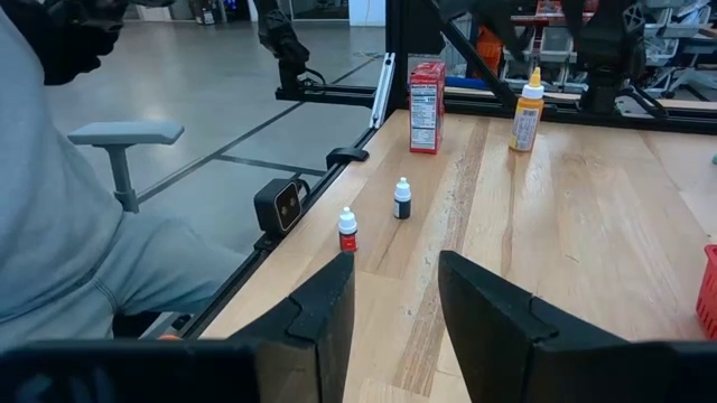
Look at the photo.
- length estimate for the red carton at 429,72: 0.128 metres
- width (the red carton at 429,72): 0.047 metres
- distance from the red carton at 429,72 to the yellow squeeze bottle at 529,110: 0.155 metres
